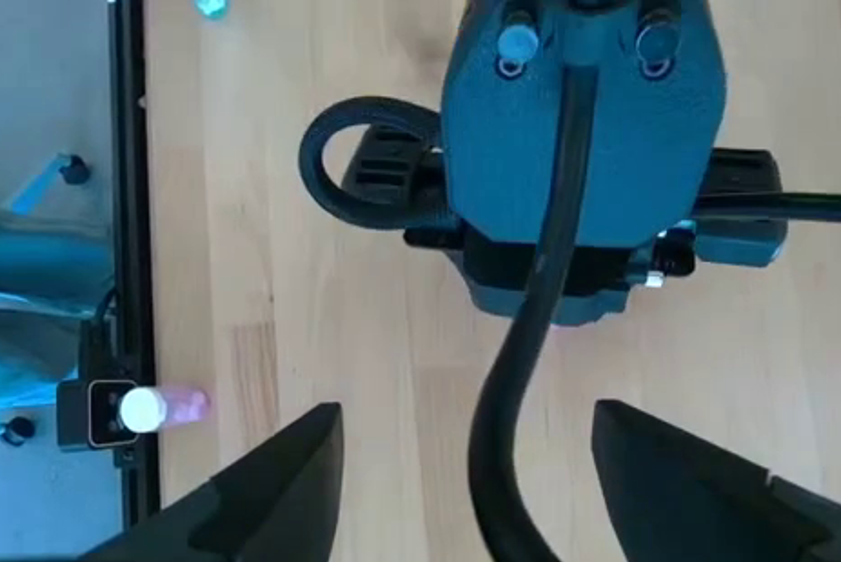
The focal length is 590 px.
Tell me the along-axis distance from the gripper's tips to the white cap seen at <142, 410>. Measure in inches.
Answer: Estimated 8.6 inches.
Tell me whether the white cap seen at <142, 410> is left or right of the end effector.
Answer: My answer: left.
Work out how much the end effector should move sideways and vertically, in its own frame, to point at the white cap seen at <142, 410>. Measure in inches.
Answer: Move the gripper 7.1 inches left and 4.7 inches down.
